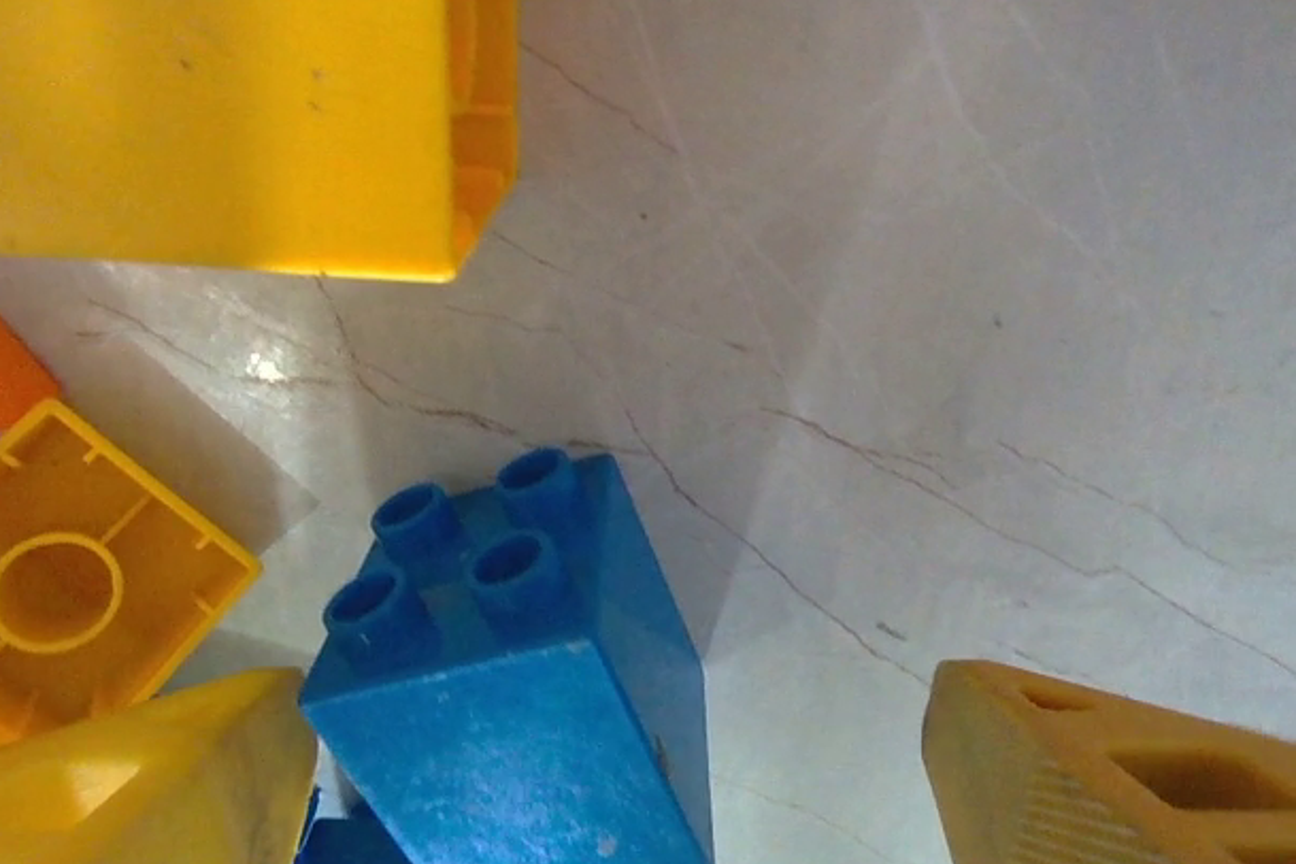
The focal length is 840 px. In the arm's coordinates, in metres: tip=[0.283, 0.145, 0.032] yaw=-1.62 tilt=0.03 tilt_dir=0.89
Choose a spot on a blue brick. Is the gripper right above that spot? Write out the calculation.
Blue brick: at (509, 716)
Spot straight below the gripper: (618, 711)
Error right in the picture ≈ -0.010 m
Error up in the picture ≈ 0.009 m
Picture right, in the arm's axes = (cos(yaw), sin(yaw)) = (cos(-1.62), sin(-1.62)) = (-0.049, -0.999)
Picture up, in the arm's axes = (-sin(yaw), cos(yaw)) = (0.999, -0.049)
Move = error right × picture right + error up × picture up = -0.010 × (-0.049, -0.999) + 0.009 × (0.999, -0.049) = (0.009, 0.010) m
Target = tip + move = (0.283, 0.145) + (0.009, 0.010) = (0.292, 0.155) m
Distance to move = √(0.009² + 0.010²) = 0.013 m
Lined up (within 0.02 m)? 0.013 < 0.02, so yes
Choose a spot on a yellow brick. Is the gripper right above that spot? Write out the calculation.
Yellow brick: at (190, 75)
Spot straight below the gripper: (618, 711)
Error right in the picture ≈ -0.027 m
Error up in the picture ≈ 0.068 m
Picture right, in the arm's axes = (cos(yaw), sin(yaw)) = (cos(-1.62), sin(-1.62)) = (-0.049, -0.999)
Picture up, in the arm's axes = (-sin(yaw), cos(yaw)) = (0.999, -0.049)
Move = error right × picture right + error up × picture up = -0.027 × (-0.049, -0.999) + 0.068 × (0.999, -0.049) = (0.069, 0.024) m
Target = tip + move = (0.283, 0.145) + (0.069, 0.024) = (0.352, 0.169) m
Distance to move = √(0.069² + 0.024²) = 0.073 m
Lined up (within 0.02 m)? 0.073 ≥ 0.02, so no
